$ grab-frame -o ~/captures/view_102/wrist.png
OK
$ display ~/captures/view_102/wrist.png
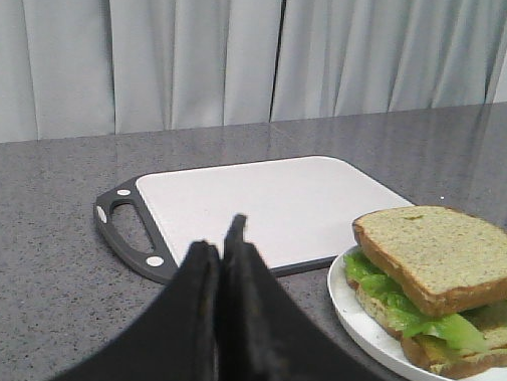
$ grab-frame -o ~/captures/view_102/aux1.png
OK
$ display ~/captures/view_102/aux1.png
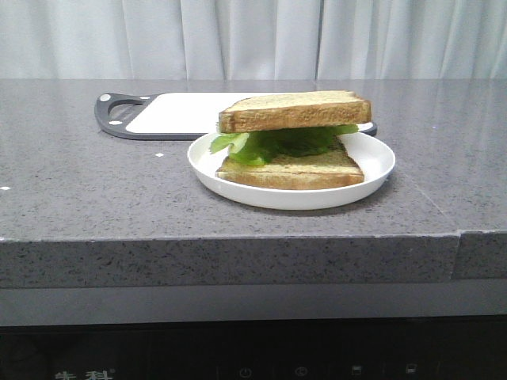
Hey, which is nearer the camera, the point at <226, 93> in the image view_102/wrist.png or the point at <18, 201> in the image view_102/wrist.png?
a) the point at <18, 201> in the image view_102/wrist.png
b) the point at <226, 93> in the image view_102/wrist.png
a

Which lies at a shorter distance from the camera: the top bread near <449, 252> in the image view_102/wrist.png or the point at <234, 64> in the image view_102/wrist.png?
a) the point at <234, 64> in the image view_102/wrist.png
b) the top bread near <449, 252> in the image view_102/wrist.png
b

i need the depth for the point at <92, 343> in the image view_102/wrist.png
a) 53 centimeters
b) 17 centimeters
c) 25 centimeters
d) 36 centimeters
d

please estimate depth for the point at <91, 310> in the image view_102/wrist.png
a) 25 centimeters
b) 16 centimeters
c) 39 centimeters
c

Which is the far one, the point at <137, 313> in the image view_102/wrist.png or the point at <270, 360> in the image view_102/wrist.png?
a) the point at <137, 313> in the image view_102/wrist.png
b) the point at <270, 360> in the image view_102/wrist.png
a

